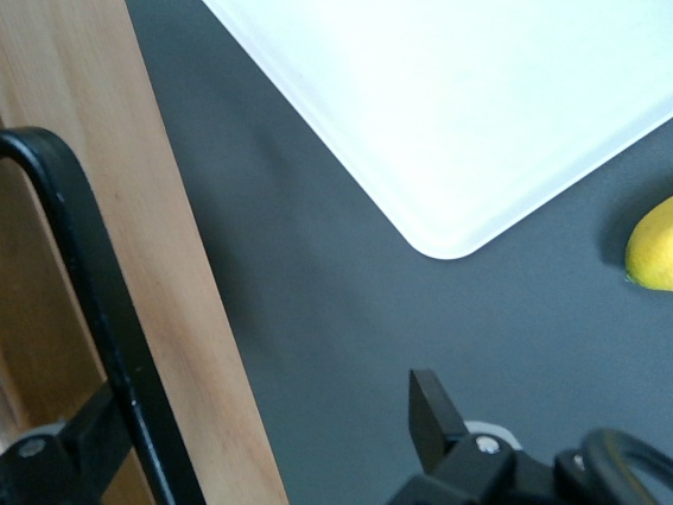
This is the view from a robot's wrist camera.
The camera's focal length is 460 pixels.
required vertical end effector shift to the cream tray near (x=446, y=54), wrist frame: Up by 0.148 m
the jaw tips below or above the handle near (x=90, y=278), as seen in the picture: Below
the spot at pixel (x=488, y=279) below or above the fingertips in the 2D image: Above
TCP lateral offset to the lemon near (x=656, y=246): Right by 0.231 m
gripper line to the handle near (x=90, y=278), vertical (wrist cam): Up by 0.044 m
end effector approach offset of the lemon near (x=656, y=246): 0.131 m
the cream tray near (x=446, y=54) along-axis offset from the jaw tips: 0.187 m
